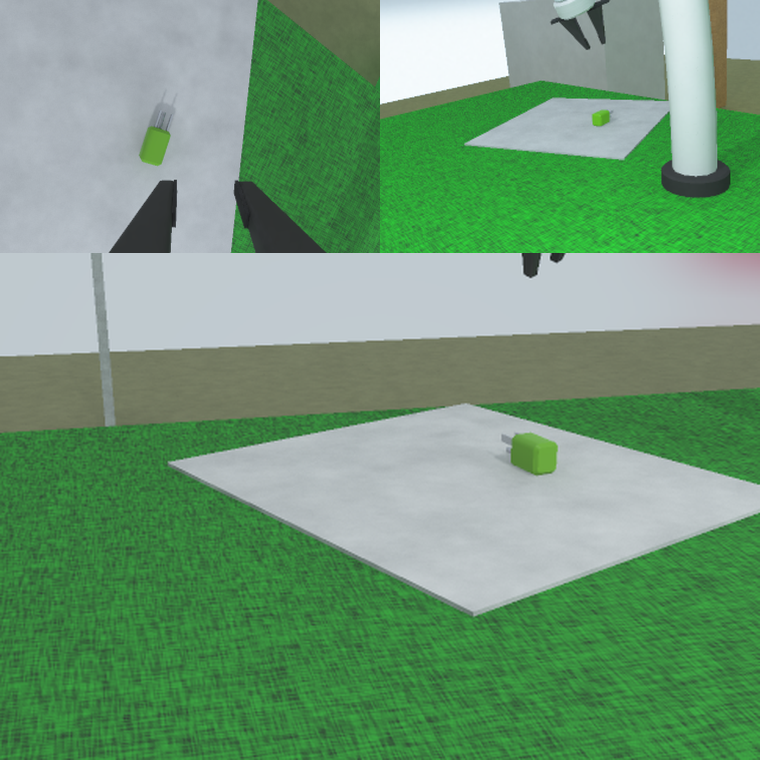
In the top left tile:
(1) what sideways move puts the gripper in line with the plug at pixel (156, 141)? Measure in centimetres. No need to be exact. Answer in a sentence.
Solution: The left/right displacement of the plug at pixel (156, 141) relative to the tool tip is 4 centimetres left.
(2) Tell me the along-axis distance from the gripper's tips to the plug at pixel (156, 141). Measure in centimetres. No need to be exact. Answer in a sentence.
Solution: The along-axis distance from the fingertips to the plug at pixel (156, 141) works out to 12 centimetres.
